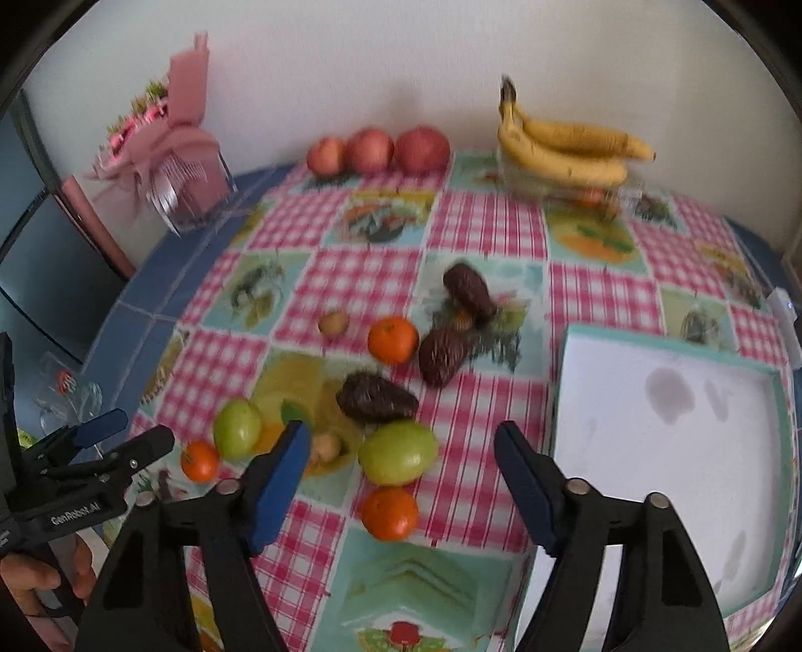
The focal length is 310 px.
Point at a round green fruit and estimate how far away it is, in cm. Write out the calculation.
Location: (398, 452)
Opposite edges: (367, 479), (429, 428)
Span in pixels = √((429 − 367)² + (479 − 428)²) = 80 px
Real span ≈ 4.9 cm
Depth = focal length × real span ÷ span in pixels = 310 × 4.9 ÷ 80 = 19.0 cm
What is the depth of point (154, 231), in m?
0.480
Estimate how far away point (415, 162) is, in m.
0.364
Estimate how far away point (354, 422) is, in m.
0.223
